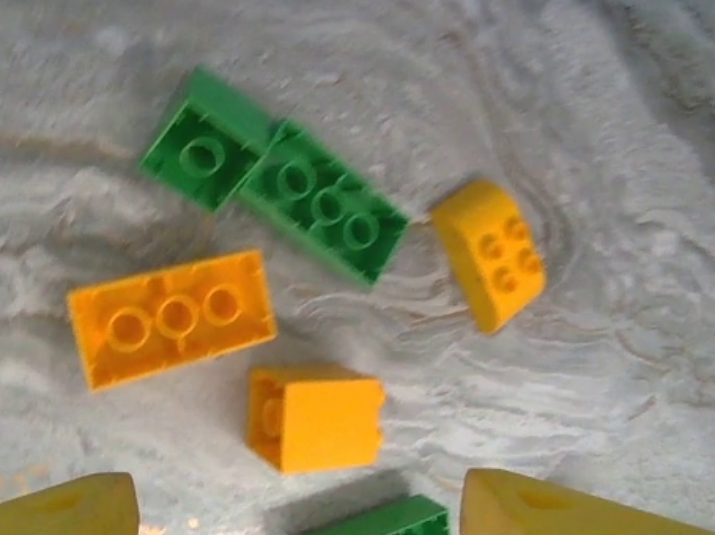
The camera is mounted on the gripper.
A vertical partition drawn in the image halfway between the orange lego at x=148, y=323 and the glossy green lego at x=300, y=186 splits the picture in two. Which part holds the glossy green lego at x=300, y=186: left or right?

right

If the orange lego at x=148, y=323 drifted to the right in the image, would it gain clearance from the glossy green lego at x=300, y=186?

no

